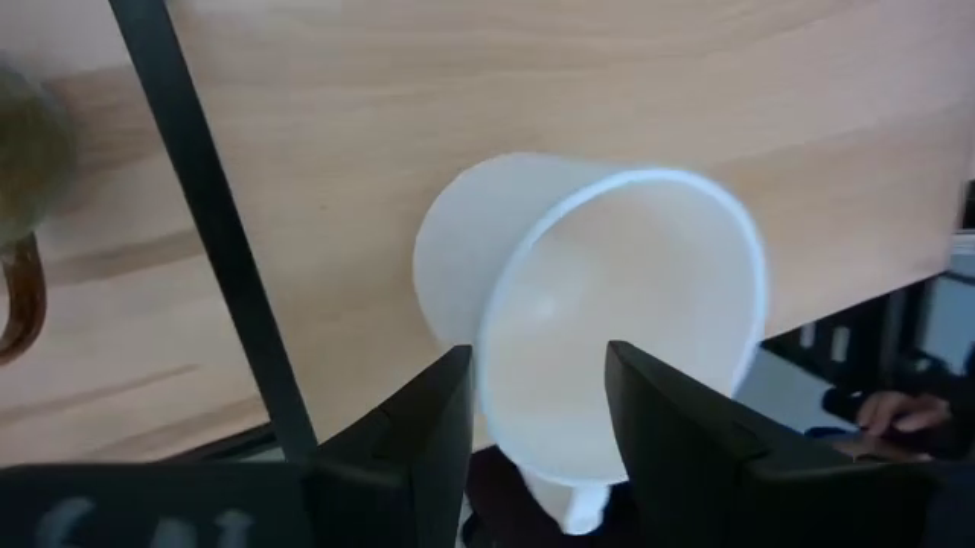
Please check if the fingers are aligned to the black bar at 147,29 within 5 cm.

No

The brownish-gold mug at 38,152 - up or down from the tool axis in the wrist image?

up

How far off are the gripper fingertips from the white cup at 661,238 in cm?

7.8

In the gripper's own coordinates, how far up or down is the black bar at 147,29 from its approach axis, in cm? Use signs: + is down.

-7.3

